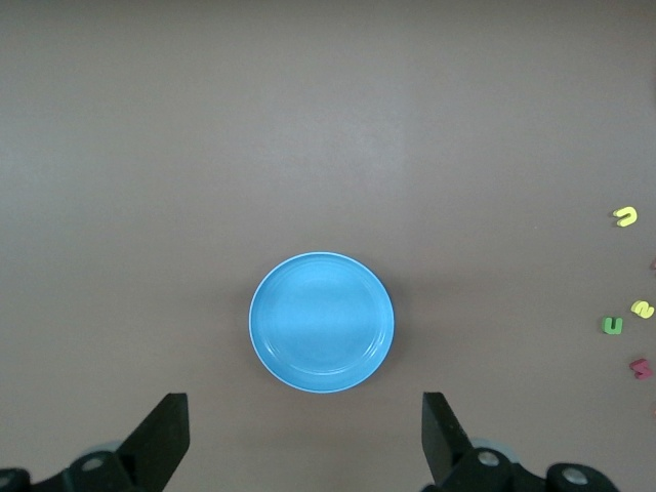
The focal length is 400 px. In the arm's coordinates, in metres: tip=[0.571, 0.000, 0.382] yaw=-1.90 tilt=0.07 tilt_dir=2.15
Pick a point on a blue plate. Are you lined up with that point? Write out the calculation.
Blue plate: pixel (322, 315)
Where the gripper would land: (336, 256)
Offset right in the picture ≈ -0.022 m
Offset up in the picture ≈ -0.085 m
Picture right, in the arm's axes = (cos(yaw), sin(yaw)) = (cos(-1.90), sin(-1.90)) = (-0.323, -0.946)
Picture up, in the arm's axes = (-sin(yaw), cos(yaw)) = (0.946, -0.323)
Move = offset right × picture right + offset up × picture up = -0.022 × (-0.323, -0.946) + (-0.085) × (0.946, -0.323) = (-0.073, 0.048) m
New position = tip + move = (0.571, 0.000) + (-0.073, 0.048) = (0.498, 0.048) m
Distance to move = √((-0.073)² + 0.048²) = 0.087 m
Lined up (within 0.02 m)? 0.087 ≥ 0.02, so no
